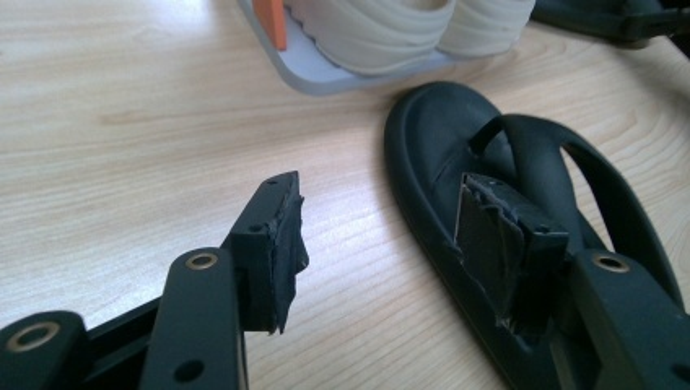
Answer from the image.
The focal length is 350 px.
Q: What distance is the point at (x=51, y=91) from the camera at? Answer in a sentence.
A: In this image, the depth of the point at (x=51, y=91) is roughly 17.9 cm.
Q: Is distance camera to the point at (x=508, y=158) smaller than 18 cm? (yes/no)
A: No
Q: Find a flip-flop. Give the pixel, then the depth in centimetres.
A: (x=440, y=138), 22.4 cm
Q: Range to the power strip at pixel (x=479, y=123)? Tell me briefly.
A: I can't find the power strip in this picture.
